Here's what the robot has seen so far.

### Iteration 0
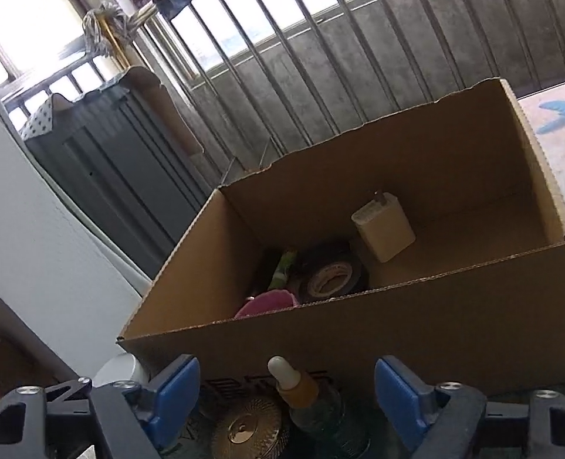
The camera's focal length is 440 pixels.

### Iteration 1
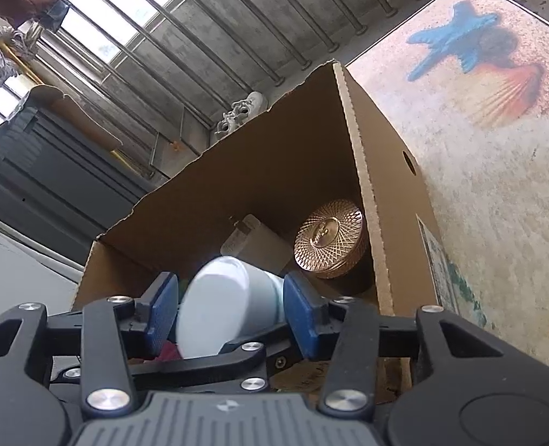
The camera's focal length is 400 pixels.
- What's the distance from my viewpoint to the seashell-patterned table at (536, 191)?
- The image puts the seashell-patterned table at (536, 191) at a depth of 22.0 cm.
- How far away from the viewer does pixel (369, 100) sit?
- Pixel (369, 100) has a depth from the camera of 25.9 cm.
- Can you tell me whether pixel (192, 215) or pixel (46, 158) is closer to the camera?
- When pixel (192, 215) and pixel (46, 158) are compared by distance to the camera, the closer is pixel (192, 215).
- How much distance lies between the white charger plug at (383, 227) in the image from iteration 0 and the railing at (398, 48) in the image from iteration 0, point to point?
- The segment joining the white charger plug at (383, 227) in the image from iteration 0 and the railing at (398, 48) in the image from iteration 0 has a length of 141.9 cm.
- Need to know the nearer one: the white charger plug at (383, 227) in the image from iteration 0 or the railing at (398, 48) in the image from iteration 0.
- Comparing the white charger plug at (383, 227) in the image from iteration 0 and the railing at (398, 48) in the image from iteration 0, the smaller distance from the camera belongs to the white charger plug.
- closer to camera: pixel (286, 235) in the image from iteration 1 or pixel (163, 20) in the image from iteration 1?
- Between pixel (286, 235) in the image from iteration 1 and pixel (163, 20) in the image from iteration 1, the one closer to the camera is pixel (286, 235) in the image from iteration 1.
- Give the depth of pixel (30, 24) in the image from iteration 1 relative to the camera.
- The depth of pixel (30, 24) in the image from iteration 1 is 158.5 cm.
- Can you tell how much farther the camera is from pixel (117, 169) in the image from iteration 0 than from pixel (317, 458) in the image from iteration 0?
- The distance from the camera to pixel (117, 169) in the image from iteration 0 minus the distance to pixel (317, 458) in the image from iteration 0 comes out to 97.8 cm.
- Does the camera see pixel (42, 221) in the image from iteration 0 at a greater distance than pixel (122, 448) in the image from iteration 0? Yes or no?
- yes
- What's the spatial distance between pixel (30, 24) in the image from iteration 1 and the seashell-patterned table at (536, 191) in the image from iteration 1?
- The seashell-patterned table at (536, 191) in the image from iteration 1 lies at a distance from pixel (30, 24) in the image from iteration 1 of about 217.4 cm.
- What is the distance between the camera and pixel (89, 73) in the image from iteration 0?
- Looking through the camera, pixel (89, 73) in the image from iteration 0 is about 185.0 cm away.
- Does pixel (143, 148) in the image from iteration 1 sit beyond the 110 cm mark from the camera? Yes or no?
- yes
